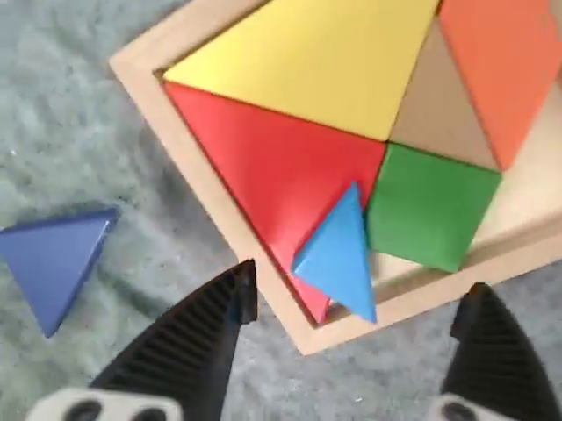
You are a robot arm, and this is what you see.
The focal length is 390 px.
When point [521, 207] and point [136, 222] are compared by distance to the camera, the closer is point [521, 207].
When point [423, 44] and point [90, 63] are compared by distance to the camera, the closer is point [423, 44].
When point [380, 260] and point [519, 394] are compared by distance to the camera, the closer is point [519, 394].
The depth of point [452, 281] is 13 cm.
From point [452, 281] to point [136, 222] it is 11 cm.
